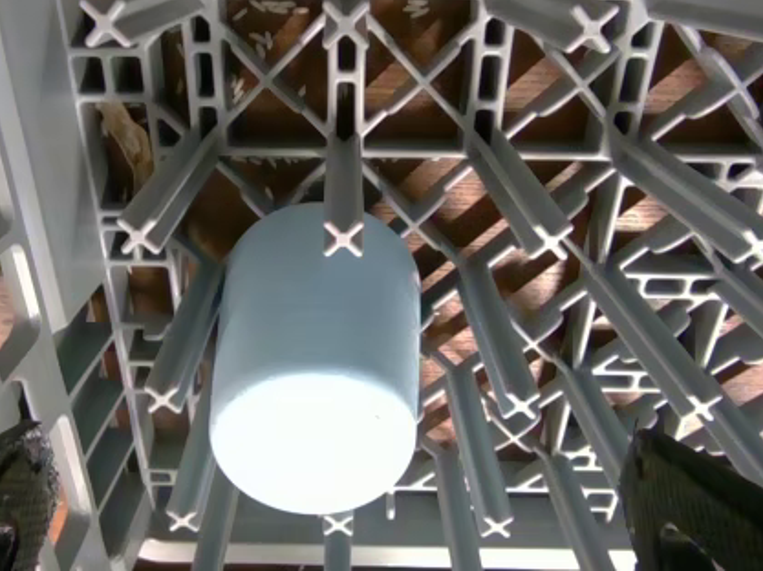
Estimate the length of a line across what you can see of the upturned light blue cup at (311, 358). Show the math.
Physical size ≈ 6.0 cm
Edge pixels: (216, 353), (418, 364)
Apparent size = √((418 − 216)² + (364 − 353)²) = 202 px
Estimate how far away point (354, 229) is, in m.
0.147
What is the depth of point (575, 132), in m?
0.222
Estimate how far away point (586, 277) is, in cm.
23.7
